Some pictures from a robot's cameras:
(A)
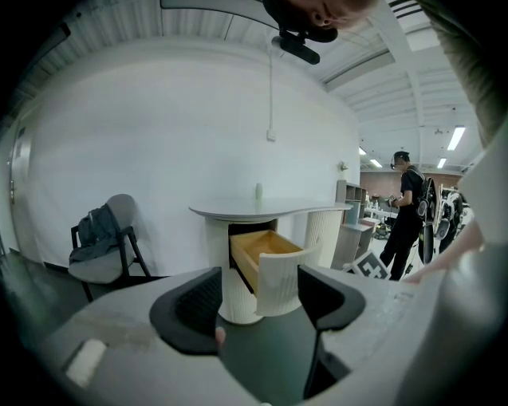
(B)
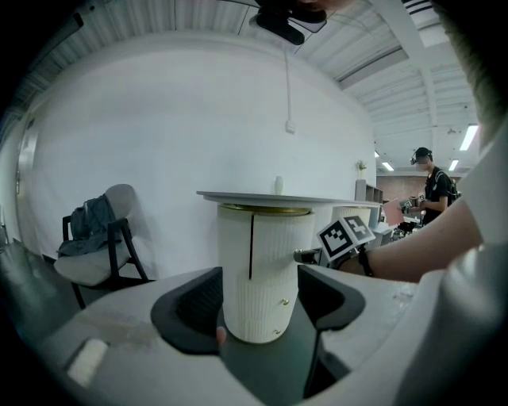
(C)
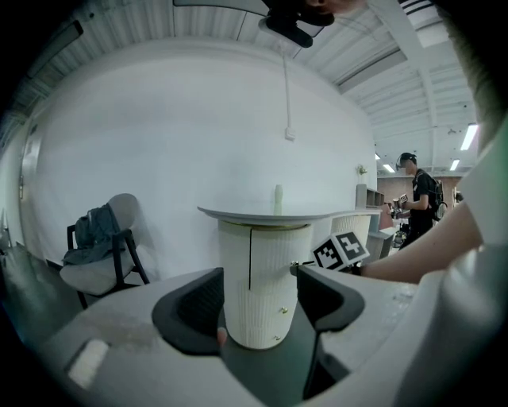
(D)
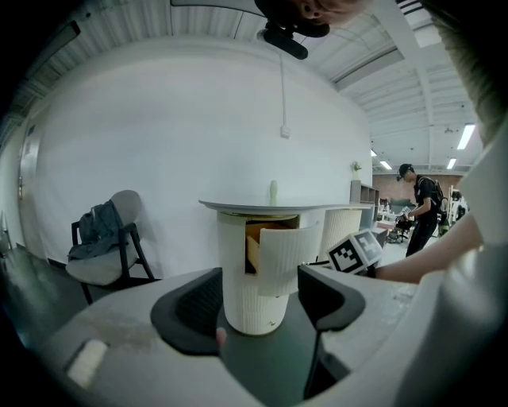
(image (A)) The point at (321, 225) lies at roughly 85.1 centimeters from the camera.
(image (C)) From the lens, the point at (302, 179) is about 90.3 centimeters away.
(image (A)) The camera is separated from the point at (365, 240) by 131.9 centimeters.
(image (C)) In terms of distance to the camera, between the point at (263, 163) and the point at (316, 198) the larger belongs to the point at (316, 198).
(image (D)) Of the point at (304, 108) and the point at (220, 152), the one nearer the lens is the point at (220, 152).
